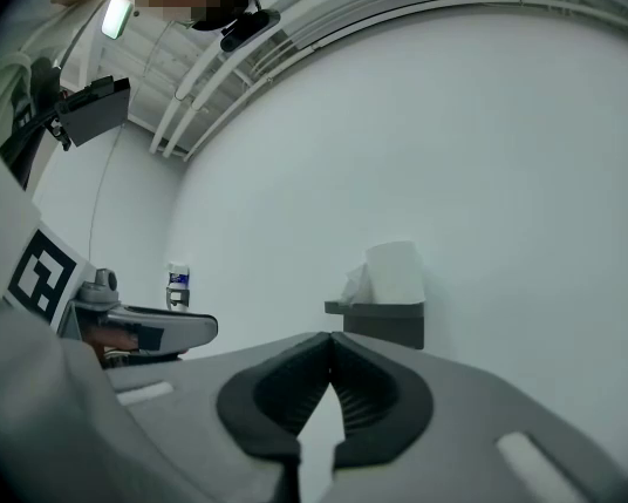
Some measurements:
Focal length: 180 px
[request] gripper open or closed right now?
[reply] closed, fingertips touching
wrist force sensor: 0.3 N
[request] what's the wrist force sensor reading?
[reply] The wrist force sensor reads 0.3 N.
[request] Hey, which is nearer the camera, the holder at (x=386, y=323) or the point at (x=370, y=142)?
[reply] The holder at (x=386, y=323)
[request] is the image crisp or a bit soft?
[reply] a bit soft
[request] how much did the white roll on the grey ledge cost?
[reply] can't tell from a photo
